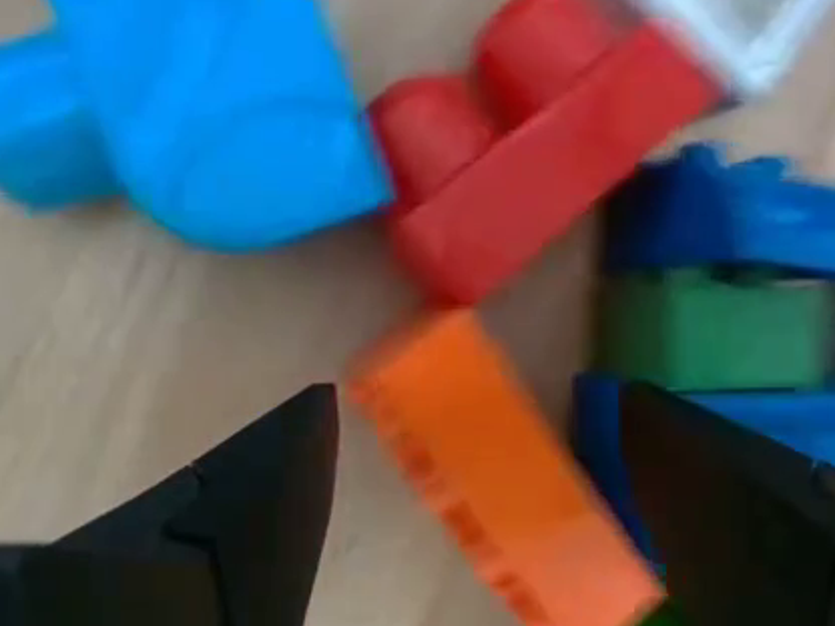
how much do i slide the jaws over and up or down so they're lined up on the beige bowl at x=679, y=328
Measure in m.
not visible

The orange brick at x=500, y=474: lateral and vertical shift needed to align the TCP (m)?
right by 0.004; down by 0.011

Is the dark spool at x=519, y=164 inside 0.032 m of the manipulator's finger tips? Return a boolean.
dark spool not found

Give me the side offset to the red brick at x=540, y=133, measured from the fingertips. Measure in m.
right by 0.012

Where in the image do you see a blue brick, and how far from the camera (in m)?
x=179, y=93, 0.100 m

